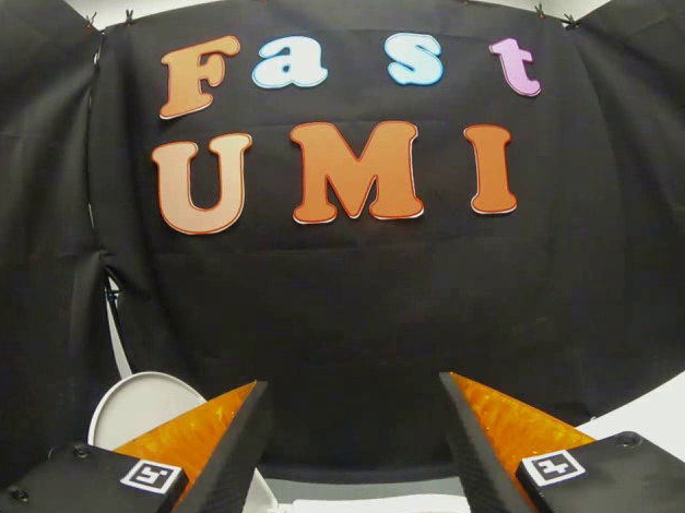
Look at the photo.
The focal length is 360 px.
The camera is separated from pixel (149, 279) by 46.8 inches.
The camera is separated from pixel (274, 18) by 44.2 inches.
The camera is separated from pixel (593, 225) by 44.0 inches.
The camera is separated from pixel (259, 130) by 43.1 inches.
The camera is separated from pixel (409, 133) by 43.5 inches.
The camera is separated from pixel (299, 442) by 49.1 inches.
